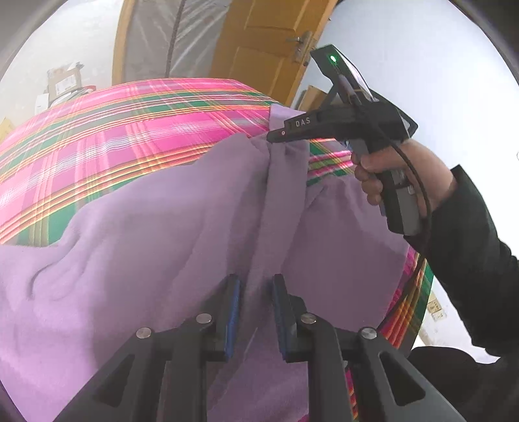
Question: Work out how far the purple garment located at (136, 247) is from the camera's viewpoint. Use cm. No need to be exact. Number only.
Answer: 12

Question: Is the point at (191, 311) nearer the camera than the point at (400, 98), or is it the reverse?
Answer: point at (191, 311)

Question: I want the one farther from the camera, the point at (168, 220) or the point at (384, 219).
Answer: point at (384, 219)

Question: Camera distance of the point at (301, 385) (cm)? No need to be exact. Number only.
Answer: 10

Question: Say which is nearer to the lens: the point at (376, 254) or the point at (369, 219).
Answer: point at (376, 254)

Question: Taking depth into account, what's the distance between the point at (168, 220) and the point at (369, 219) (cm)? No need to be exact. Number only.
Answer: 22

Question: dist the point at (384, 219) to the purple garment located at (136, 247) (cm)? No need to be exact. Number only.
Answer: 28

